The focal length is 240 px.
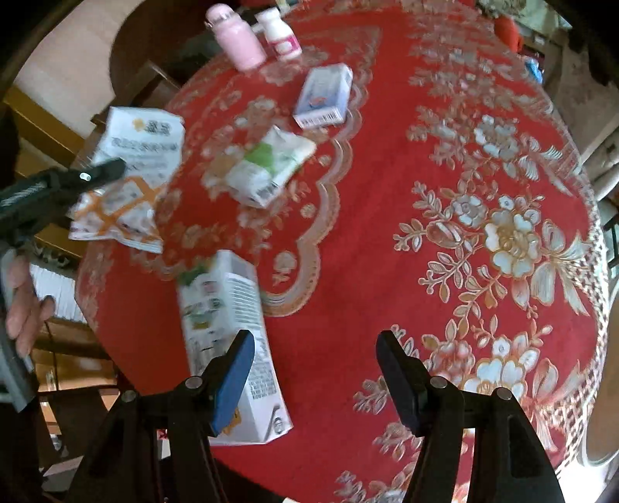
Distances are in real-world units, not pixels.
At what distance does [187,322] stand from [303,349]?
0.257ft

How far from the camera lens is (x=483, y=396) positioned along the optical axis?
0.06m

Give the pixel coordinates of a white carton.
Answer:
[228, 333]

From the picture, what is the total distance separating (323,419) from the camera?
5.17 inches

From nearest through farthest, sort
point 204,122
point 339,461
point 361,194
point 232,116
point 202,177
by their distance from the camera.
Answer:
point 339,461
point 361,194
point 202,177
point 232,116
point 204,122

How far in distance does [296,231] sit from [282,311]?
0.06 m

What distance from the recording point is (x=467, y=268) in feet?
0.42

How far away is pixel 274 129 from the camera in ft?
0.63

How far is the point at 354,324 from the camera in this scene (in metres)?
0.14

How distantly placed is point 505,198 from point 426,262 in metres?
0.09

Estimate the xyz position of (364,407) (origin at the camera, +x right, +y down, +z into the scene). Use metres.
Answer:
(0.032, 0.080, 0.126)

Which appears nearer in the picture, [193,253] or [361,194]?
[361,194]

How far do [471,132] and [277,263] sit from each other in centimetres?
20.8

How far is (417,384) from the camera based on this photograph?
0.236ft

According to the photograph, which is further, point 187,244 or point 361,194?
point 187,244

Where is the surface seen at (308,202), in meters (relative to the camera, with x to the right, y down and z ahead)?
(-0.003, -0.056, 0.179)

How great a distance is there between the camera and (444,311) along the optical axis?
12.7cm

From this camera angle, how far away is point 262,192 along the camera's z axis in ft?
0.59
